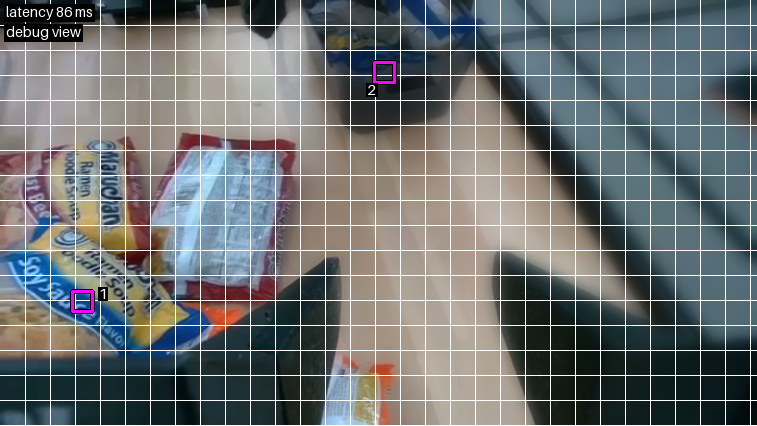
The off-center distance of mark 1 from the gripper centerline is 7.2 inches to the left.
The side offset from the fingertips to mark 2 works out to 0.2 inches to the left.
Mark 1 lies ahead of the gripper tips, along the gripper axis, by 3.7 inches.
